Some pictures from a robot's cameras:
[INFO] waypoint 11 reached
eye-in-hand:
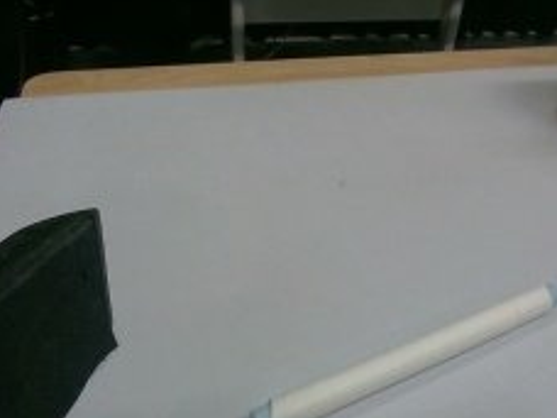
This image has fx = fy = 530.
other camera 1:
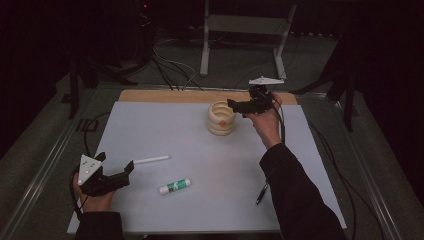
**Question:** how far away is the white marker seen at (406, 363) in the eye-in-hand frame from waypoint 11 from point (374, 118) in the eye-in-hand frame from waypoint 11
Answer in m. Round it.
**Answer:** 0.22

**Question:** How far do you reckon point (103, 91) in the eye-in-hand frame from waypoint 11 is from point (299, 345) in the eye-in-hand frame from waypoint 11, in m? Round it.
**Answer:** 0.31

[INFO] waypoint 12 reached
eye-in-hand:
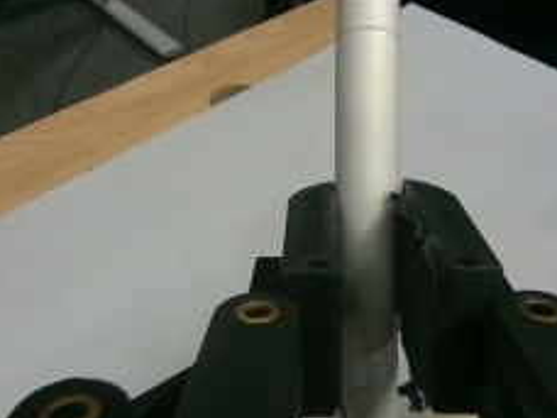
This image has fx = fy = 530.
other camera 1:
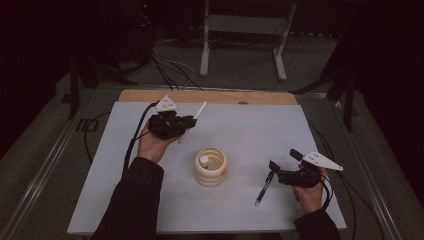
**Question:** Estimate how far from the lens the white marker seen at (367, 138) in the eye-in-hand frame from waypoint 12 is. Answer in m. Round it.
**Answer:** 0.09

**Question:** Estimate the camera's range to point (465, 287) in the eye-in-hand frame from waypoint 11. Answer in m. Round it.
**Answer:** 0.24

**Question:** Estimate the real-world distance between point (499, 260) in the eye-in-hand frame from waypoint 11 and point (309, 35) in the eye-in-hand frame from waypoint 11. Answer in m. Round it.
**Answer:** 1.96

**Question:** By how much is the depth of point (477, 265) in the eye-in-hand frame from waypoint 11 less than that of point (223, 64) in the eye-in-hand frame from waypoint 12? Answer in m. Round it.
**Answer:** 0.26

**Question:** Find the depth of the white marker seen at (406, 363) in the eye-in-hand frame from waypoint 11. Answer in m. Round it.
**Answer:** 0.20

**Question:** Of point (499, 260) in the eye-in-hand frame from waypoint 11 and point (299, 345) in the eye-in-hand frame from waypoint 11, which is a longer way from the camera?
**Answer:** point (499, 260) in the eye-in-hand frame from waypoint 11

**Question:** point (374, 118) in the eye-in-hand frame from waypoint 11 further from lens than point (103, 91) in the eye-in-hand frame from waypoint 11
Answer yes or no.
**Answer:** No.

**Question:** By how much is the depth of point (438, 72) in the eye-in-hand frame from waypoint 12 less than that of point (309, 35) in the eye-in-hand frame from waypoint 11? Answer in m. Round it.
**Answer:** 1.60

